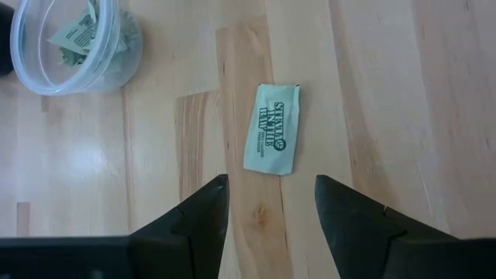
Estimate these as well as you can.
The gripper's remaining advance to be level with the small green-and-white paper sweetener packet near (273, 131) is 0.070 metres.
